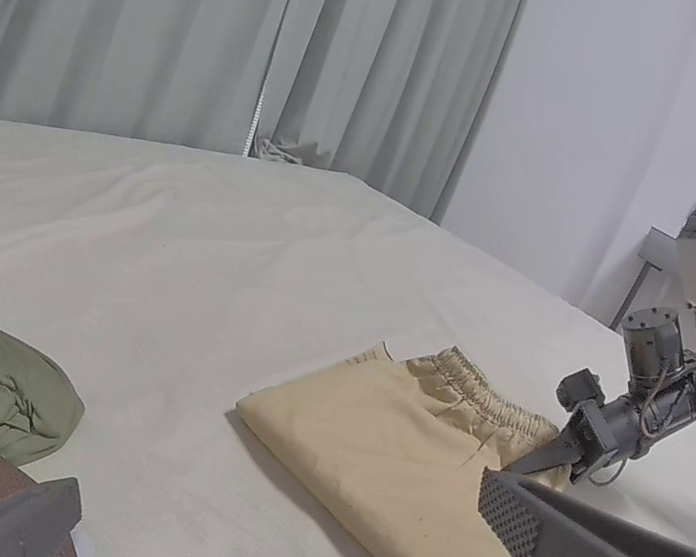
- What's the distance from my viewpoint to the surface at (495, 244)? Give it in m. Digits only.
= 2.294
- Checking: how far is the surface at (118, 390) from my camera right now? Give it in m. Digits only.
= 0.295
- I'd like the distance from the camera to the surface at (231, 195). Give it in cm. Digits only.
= 89.5
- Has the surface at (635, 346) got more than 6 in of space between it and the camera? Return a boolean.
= true
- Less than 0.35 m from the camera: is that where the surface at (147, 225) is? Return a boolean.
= false
